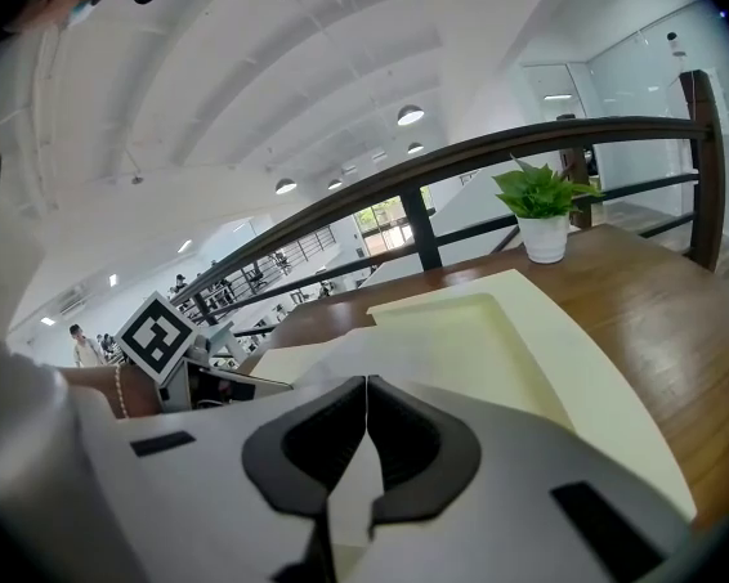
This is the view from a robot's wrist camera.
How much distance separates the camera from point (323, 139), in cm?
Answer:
~403.3 centimetres
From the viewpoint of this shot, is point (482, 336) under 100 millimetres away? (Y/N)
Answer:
N
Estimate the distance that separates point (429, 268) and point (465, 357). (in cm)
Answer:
~37.8 centimetres
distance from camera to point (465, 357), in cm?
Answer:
~22.4 centimetres
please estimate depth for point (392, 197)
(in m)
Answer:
~0.490 metres
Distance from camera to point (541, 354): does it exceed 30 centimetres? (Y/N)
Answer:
N
